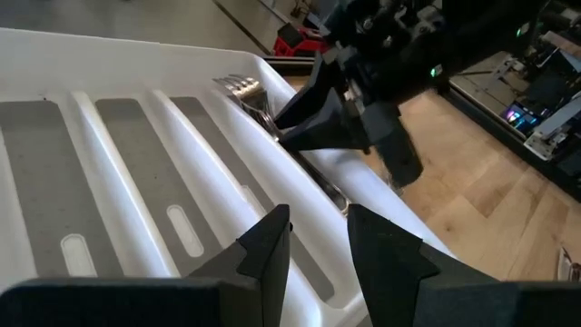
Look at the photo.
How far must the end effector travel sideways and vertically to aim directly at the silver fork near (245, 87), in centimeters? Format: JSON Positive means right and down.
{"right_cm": -6.1, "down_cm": -2.7}

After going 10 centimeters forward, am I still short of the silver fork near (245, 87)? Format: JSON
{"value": true}

